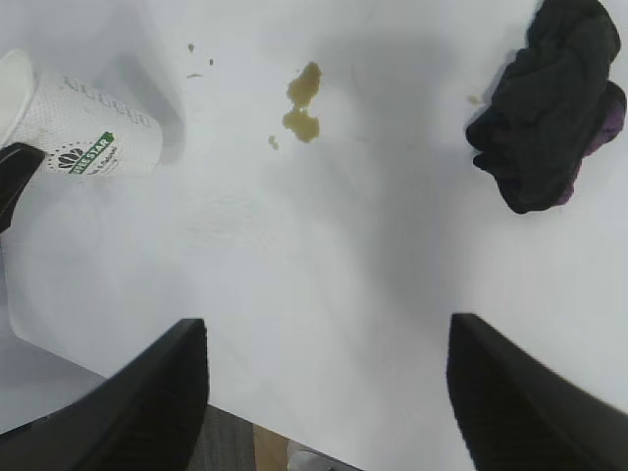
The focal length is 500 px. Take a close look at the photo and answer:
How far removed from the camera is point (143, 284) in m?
0.552

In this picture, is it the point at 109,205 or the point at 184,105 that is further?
the point at 109,205

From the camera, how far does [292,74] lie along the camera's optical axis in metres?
0.408

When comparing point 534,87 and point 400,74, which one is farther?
point 400,74

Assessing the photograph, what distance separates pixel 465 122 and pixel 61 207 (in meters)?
0.525

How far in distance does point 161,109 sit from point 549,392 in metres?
0.491

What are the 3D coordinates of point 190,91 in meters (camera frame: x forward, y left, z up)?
(0.483, 0.120, 0.126)

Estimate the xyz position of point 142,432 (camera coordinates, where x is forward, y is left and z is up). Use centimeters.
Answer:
(8.2, 2.8, -3.4)

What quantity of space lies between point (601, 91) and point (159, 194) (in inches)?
16.13

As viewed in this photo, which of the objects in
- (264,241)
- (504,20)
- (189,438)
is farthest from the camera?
(264,241)

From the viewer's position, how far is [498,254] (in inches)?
12.73

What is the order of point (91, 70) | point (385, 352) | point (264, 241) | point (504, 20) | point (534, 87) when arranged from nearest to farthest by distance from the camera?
point (534, 87) < point (504, 20) < point (385, 352) < point (264, 241) < point (91, 70)

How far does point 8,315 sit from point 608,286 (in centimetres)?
78.7

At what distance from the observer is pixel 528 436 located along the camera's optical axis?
8.1 centimetres

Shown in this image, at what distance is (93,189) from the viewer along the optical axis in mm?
595

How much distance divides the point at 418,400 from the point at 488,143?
0.625 feet

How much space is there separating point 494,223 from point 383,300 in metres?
0.101

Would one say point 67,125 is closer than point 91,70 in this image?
Yes

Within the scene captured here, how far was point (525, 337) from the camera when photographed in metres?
0.318

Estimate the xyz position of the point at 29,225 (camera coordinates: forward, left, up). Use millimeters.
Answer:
(693, 391, -2)

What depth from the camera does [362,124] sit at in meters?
0.374

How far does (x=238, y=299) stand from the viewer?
0.467 meters

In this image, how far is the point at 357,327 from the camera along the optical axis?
392 millimetres
